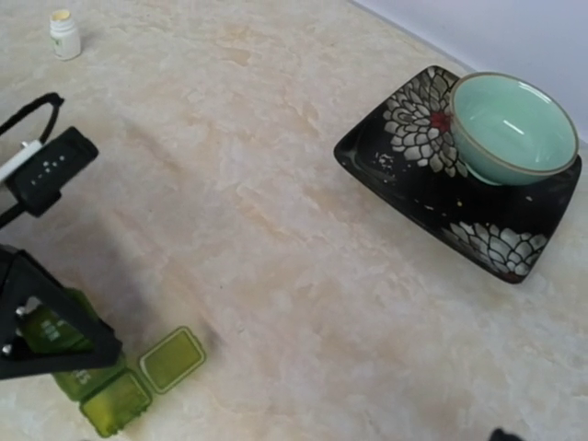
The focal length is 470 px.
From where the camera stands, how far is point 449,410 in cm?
30.6

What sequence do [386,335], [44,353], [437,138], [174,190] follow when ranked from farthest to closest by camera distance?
[437,138]
[174,190]
[386,335]
[44,353]

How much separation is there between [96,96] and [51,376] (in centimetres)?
27.8

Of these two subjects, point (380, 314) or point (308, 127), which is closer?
point (380, 314)

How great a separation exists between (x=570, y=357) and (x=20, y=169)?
405 mm

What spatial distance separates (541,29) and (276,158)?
1.091ft

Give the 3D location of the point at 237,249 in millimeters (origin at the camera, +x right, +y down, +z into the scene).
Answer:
(-43, 23, 360)

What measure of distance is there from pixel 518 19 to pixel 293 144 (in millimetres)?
301

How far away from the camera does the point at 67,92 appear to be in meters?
0.44

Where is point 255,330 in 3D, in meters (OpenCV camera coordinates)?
(-0.027, 0.078, 0.326)

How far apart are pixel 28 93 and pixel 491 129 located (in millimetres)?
460

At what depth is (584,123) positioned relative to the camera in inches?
19.21

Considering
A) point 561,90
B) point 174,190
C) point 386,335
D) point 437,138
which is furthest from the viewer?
point 561,90

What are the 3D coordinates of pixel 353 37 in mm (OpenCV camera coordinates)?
(71, -218, 535)

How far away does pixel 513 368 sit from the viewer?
0.33 metres

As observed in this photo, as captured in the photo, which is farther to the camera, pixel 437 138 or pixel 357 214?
pixel 437 138

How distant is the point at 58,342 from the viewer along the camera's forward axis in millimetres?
245

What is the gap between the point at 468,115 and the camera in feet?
1.32

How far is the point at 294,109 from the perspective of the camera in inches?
17.86

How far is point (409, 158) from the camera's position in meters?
0.42

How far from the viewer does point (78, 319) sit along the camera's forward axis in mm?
237

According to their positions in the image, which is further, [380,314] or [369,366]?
[380,314]

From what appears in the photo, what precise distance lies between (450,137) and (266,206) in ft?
0.65
